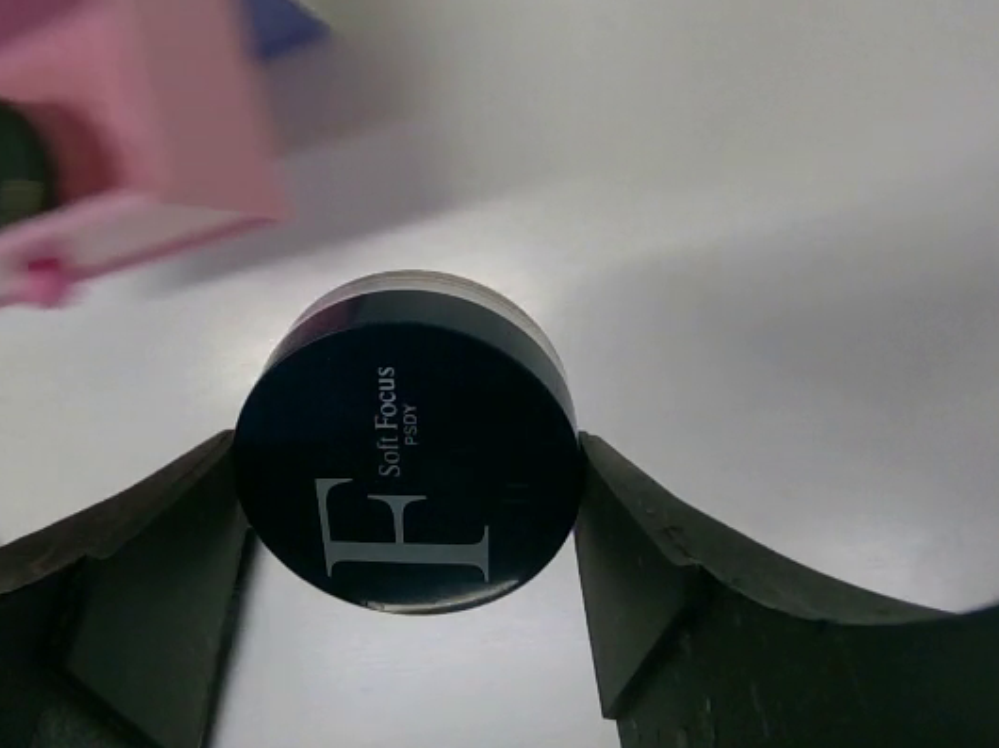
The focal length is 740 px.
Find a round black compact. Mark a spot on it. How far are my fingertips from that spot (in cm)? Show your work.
Where the fingertips would meet: at (407, 451), depth ≈ 14.9 cm
Round black compact: at (408, 470), depth ≈ 12.9 cm
Forward = object depth - fingertip depth = 12.9 - 14.9 = -2.0 cm
Right of the fingertips ≈ 0.1 cm
Down from the fingertips ≈ 0.1 cm
Total distance = √(forward² + right² + down²) = √((-2.0)² + 0.1² + 0.1²) = 2.0 cm
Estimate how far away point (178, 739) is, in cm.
10.7
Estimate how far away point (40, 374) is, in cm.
38.2
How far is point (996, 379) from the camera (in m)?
0.263
